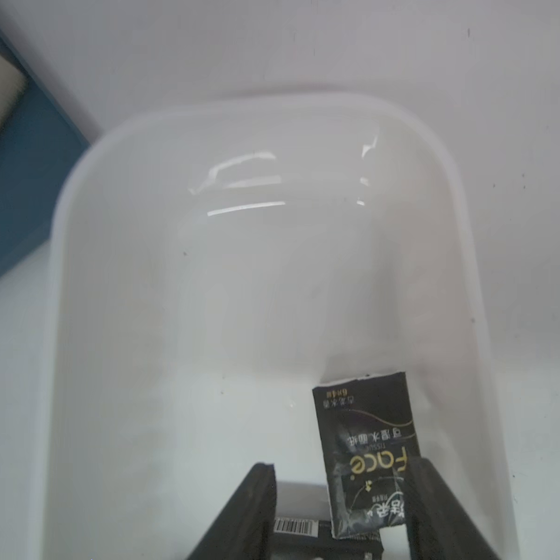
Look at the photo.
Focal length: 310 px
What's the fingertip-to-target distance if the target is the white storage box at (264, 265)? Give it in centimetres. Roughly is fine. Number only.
12

